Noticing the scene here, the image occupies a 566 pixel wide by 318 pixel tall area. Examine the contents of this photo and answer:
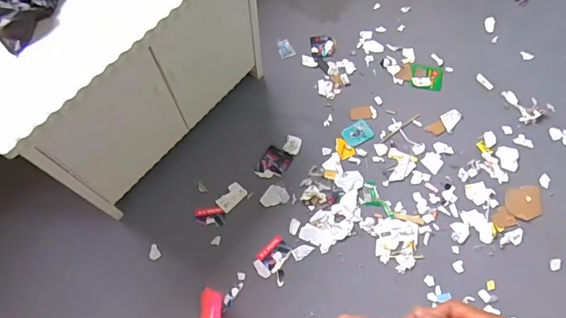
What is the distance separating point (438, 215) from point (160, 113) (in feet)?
3.168

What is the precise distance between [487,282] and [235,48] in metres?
1.095

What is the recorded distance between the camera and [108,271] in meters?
1.393

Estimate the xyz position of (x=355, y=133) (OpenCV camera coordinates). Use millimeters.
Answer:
(262, -94, 1546)

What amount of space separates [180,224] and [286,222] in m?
0.356

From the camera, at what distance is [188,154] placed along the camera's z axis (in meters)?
1.486

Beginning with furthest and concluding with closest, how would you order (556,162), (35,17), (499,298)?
(556,162), (499,298), (35,17)

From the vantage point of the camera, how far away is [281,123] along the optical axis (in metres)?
1.568

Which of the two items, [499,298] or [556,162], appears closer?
[499,298]

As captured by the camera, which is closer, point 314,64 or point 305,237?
point 305,237

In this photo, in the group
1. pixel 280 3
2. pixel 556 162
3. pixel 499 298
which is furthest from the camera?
pixel 280 3

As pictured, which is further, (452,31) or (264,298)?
(452,31)

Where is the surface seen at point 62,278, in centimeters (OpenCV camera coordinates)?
(-73.4, 39.7, 141.4)

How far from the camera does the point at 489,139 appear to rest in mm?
1548

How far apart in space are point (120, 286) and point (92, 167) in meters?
0.433

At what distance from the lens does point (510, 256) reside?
137.1 centimetres

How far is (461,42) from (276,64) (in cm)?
75.3

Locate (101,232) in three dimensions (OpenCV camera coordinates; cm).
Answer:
(-59.9, 24.5, 140.6)

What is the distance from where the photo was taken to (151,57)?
1.055 m

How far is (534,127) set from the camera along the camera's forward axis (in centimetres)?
156.2

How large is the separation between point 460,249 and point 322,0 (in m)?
1.119

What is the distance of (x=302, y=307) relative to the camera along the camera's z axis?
1.322 meters

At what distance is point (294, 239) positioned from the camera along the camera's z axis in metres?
1.408
